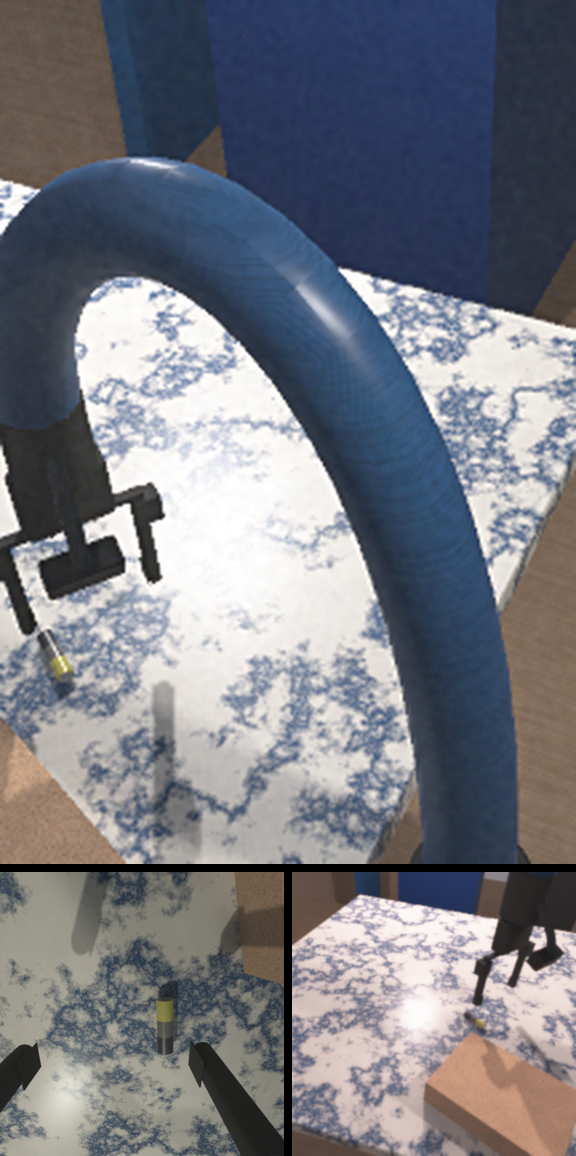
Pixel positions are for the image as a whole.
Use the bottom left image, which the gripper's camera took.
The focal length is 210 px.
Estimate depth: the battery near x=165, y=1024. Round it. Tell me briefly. 17 cm, roughly.
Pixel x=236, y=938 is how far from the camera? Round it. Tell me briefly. Approximately 17 cm.
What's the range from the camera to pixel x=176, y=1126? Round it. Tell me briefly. The camera is 23 cm from pixel x=176, y=1126.
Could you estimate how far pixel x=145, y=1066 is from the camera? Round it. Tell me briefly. Close to 20 cm.
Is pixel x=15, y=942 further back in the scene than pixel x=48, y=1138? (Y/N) N
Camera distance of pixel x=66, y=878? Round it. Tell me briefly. Its depth is about 15 cm.
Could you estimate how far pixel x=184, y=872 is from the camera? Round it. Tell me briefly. Maybe 15 cm.
